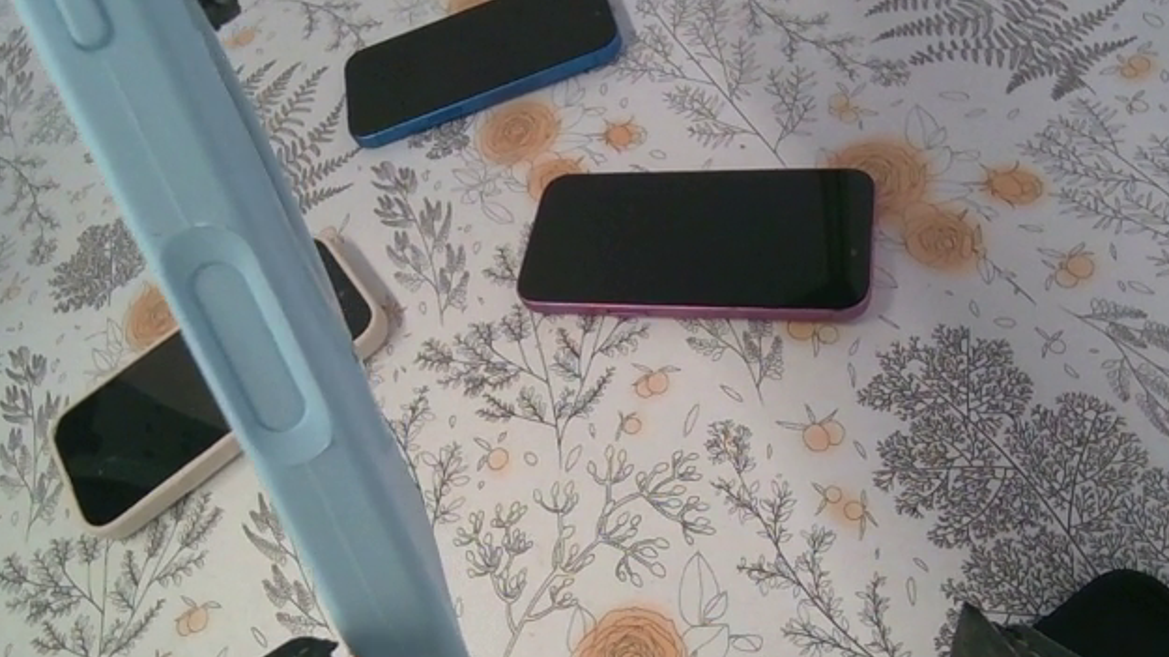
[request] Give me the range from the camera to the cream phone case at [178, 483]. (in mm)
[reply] Its depth is about 333 mm.
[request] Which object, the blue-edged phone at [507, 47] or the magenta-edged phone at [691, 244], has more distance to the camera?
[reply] My answer is the blue-edged phone.
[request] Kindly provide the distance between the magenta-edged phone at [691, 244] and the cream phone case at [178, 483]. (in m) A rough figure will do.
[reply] The distance is about 0.24 m.
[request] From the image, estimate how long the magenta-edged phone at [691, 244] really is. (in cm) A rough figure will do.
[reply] Maybe 14 cm.
